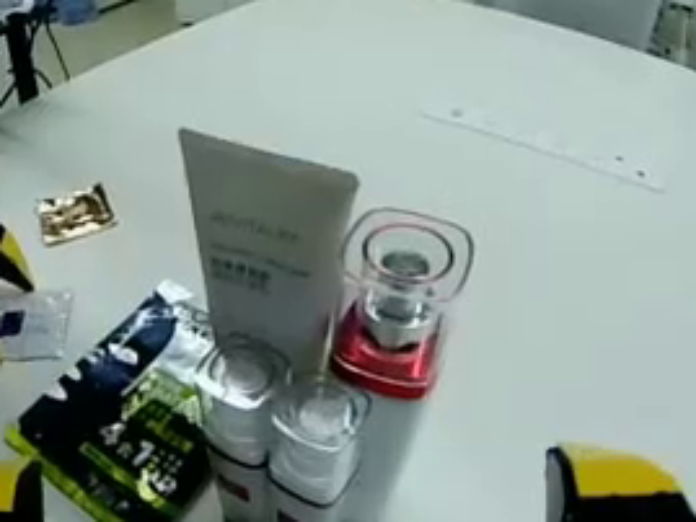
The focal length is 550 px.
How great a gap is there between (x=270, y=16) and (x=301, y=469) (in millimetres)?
848

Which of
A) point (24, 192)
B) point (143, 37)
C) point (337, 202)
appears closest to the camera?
point (337, 202)

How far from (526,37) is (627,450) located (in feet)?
2.639

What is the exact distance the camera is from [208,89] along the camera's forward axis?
61.5 cm

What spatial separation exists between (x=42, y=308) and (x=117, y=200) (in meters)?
0.135

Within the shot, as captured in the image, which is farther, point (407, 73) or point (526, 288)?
point (407, 73)

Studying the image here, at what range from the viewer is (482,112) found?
61.5 cm

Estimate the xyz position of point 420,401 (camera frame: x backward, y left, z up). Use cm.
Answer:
(-18.0, -2.5, -4.8)

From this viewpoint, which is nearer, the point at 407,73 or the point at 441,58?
the point at 407,73

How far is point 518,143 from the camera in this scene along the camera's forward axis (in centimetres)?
56.6

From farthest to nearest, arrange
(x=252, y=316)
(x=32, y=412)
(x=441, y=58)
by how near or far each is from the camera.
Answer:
(x=441, y=58) → (x=32, y=412) → (x=252, y=316)

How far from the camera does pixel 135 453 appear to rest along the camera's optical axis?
0.263 metres

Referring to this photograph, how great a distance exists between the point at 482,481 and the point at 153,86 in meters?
0.571

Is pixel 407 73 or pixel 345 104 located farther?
pixel 407 73

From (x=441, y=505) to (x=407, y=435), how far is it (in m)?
0.096

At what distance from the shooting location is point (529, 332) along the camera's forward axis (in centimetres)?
35.8

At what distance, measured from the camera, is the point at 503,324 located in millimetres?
364

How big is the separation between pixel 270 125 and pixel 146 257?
23.0 cm

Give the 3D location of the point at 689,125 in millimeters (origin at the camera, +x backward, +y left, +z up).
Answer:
(-669, -508, 186)

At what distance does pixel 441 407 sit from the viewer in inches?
12.19

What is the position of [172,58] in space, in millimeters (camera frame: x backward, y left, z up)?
(-695, 244, 284)

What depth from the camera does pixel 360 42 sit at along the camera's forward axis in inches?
30.56

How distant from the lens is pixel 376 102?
2.008ft
